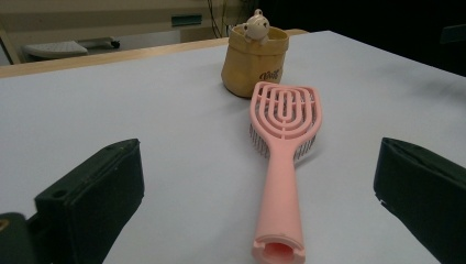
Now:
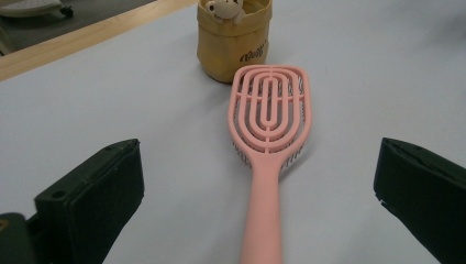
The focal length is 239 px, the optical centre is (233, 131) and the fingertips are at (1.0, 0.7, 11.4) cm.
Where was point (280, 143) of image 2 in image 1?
[295, 132]
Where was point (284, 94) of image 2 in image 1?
[297, 101]
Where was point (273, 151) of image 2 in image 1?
[288, 138]
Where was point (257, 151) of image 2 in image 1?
[275, 137]
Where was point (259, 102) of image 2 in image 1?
[277, 104]
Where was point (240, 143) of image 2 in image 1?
[260, 129]
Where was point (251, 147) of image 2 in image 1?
[269, 133]
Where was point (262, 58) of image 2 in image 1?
[276, 81]
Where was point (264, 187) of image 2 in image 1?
[281, 165]
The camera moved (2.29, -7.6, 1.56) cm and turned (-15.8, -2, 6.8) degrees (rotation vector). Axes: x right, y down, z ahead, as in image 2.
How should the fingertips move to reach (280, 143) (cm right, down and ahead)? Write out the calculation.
In image 1: (295, 132)
Lens distortion: small
Without the rotation = (295, 132) rotated by (15.8, 2, -6.8) degrees = (302, 56)
Parallax in y = 56 - 143 = -87 px
Pixels from centre = 56 - 131 = -75 px
Depth = (focal length * move down - pixels from centre * move ahead) / parallax = (239 * (-7.6) - (-75) * 1.56) / (-87) = (-1816.4 - (-117)) / (-87) = -1699.4 / (-87) = 19.5 cm
Right of the camera = (x - centre x) * depth / focal length = (280 - 233) * 19.5 / 239 = 3.8 cm
Down from the camera = (y - centre y) * depth / focal length = (143 - 131) * 19.5 / 239 = 1.0 cm
Offset = (right, down, depth) - fingertips = (3.8, 1.0, 19.5) - (1.0, 0.7, 11.4) = (2.8, 0.3, 8.1) cm
Between the fingers? no
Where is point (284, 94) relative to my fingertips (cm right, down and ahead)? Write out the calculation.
In image 1: (297, 101)
Lens distortion: small
Without the rotation = (297, 101) rotated by (15.8, 2, -6.8) degrees = (303, 20)
Parallax in y = 20 - 94 = -74 px
Pixels from centre = 20 - 131 = -111 px
Depth = (focal length * move down - pixels from centre * move ahead) / parallax = (239 * (-7.6) - (-111) * 1.56) / (-74) = (-1816.4 - (-173.16)) / (-74) = -1643.24 / (-74) = 22.2 cm
Right of the camera = (x - centre x) * depth / focal length = (284 - 233) * 22.2 / 239 = 4.7 cm
Down from the camera = (y - centre y) * depth / focal length = (94 - 131) * 22.2 / 239 = -3.4 cm
Offset = (right, down, depth) - fingertips = (4.7, -3.4, 22.2) - (1.0, 0.7, 11.4) = (3.7, -4.1, 10.8) cm
Between the fingers? no
